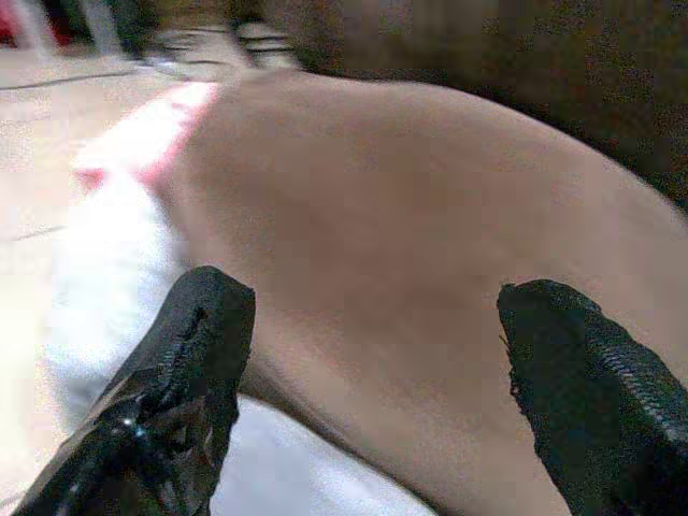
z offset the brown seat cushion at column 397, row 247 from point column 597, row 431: 29.9 centimeters.
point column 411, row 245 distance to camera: 36.6 centimeters.
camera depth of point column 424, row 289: 33.7 centimeters.
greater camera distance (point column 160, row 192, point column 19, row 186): Point column 19, row 186.
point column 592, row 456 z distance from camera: 6.7 centimeters.
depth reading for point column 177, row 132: 62.9 centimeters.
